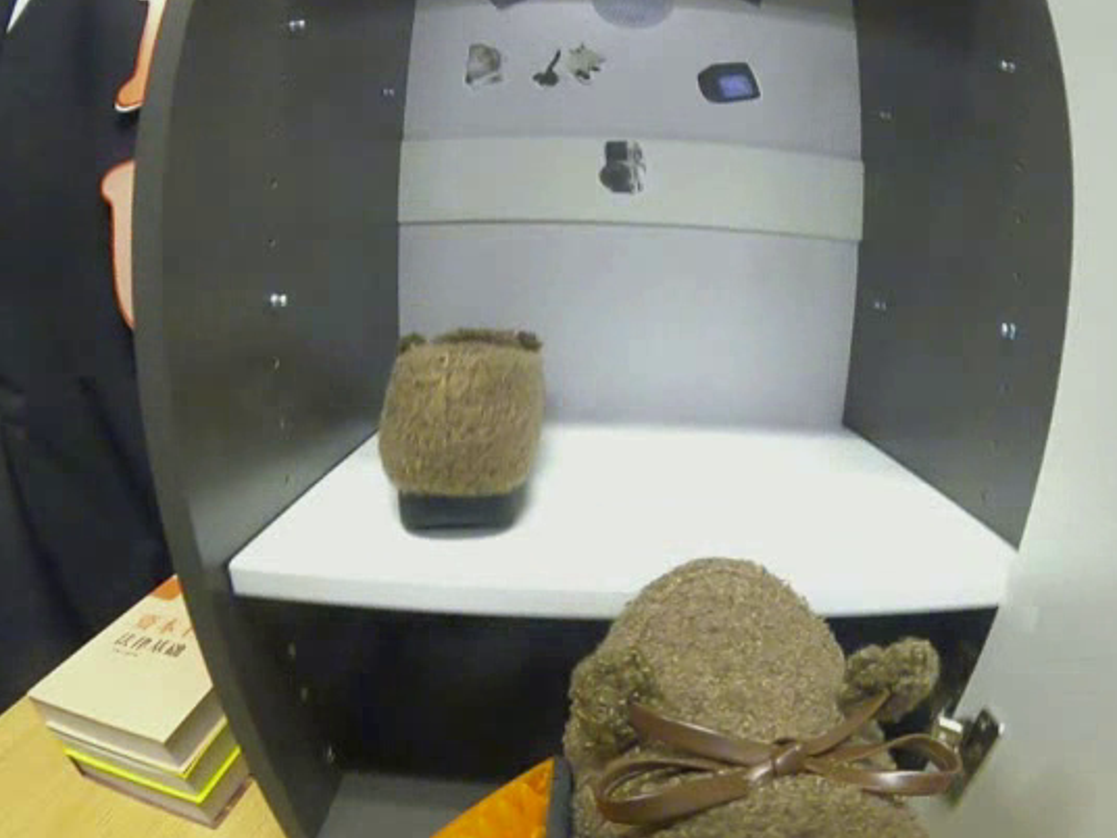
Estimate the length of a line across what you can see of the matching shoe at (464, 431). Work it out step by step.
Physical size ≈ 6.8 cm
Edges: (379, 424), (541, 439)
Size in the image = √((541 - 379)² + (439 - 424)²) = 163 px
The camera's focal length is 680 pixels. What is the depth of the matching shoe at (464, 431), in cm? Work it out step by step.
Distance from the camera = focal length × physical size / size in the image = 680 × 6.8 / 163 = 28.4 cm
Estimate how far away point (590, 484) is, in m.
0.36
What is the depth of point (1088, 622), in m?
0.21
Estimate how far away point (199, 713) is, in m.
0.44
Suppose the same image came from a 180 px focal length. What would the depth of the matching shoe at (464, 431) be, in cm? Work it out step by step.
Distance from the camera = focal length × physical size / size in the image = 180 × 6.8 / 163 = 7.5 cm
